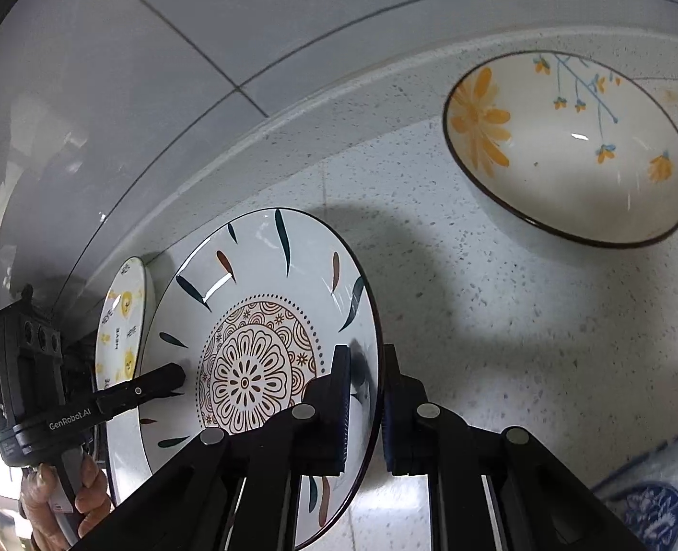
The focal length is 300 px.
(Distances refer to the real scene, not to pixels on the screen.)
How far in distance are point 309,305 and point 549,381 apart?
140 mm

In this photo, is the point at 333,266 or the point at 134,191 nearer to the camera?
the point at 333,266

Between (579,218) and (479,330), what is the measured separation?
0.089 metres

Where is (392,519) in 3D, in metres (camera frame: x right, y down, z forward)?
(0.028, 0.139, 0.121)

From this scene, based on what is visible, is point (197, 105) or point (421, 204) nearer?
point (421, 204)

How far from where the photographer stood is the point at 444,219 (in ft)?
0.565

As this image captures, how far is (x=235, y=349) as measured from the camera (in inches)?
7.33

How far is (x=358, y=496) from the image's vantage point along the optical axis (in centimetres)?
13.5

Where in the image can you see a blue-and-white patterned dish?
[677,493]

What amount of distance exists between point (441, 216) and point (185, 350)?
206 mm

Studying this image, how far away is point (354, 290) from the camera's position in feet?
0.428

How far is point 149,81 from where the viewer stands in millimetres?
172

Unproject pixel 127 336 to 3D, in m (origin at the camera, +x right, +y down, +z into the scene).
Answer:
(-0.270, 0.076, 0.294)

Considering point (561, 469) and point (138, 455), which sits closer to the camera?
point (561, 469)

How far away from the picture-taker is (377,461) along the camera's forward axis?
0.462ft

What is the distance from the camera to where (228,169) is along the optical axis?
0.886ft

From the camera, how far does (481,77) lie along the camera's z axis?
0.136 metres

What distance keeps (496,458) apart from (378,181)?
192 mm
